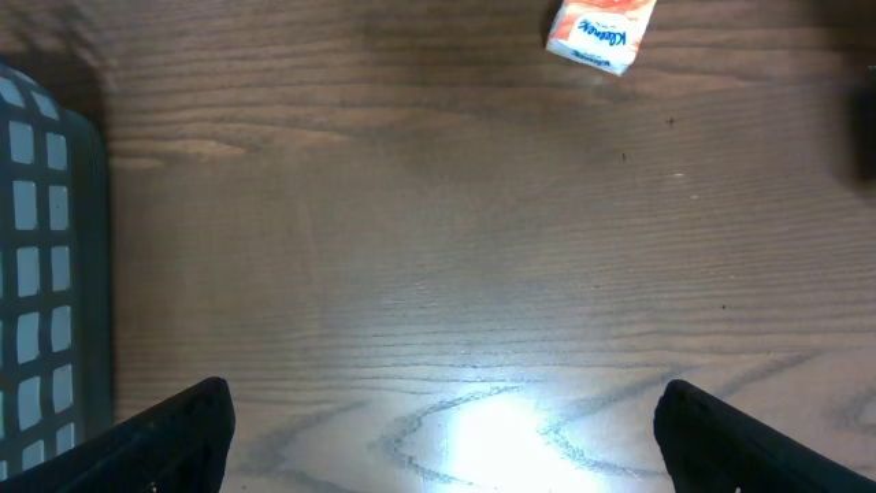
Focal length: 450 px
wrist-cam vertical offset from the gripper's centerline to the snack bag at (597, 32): up: 72 mm
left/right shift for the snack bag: right: 94 mm
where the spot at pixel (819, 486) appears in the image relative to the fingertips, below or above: below
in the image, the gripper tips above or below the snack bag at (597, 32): below
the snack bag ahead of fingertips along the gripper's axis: 226 mm
